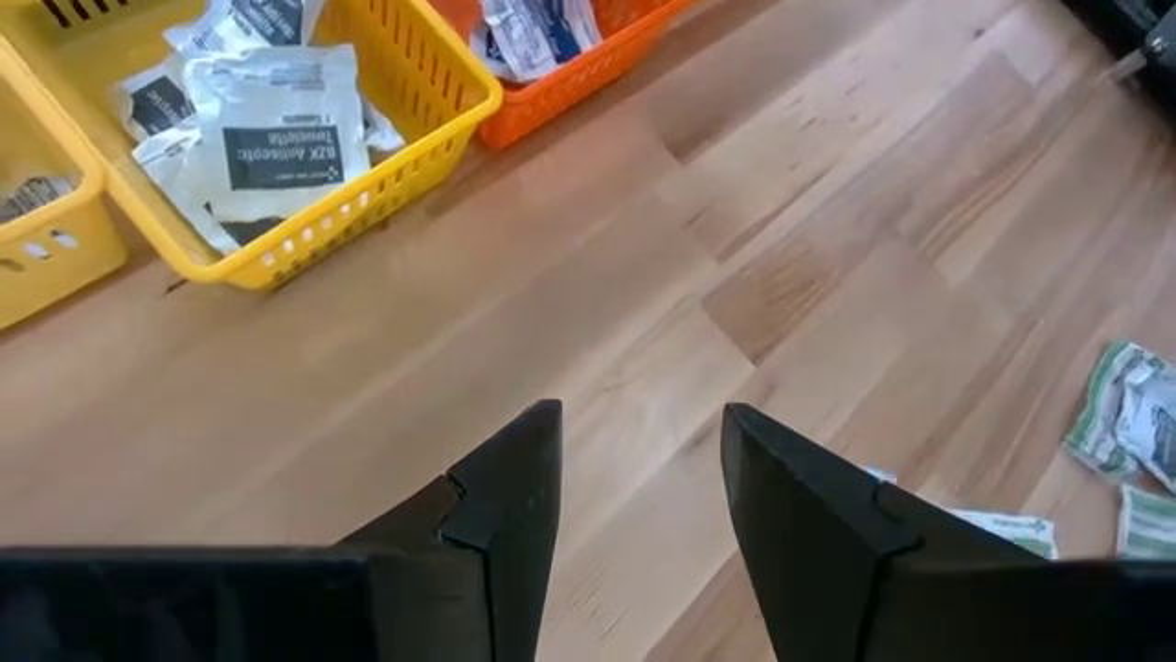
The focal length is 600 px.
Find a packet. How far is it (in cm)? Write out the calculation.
Location: (276, 98)
Opposite edges: (201, 141), (360, 121)
Apparent size = sqrt((360 - 201)^2 + (141 - 121)^2) = 160 px
Actual size ≈ 5.0 cm
Distance = focal length * actual size / apparent size = 600 * 5.0 / 160 = 18.8 cm
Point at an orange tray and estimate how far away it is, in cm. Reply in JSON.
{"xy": [614, 54], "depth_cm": 24.1}
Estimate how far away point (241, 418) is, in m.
0.20
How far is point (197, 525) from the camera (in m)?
0.19
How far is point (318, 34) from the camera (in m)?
0.23
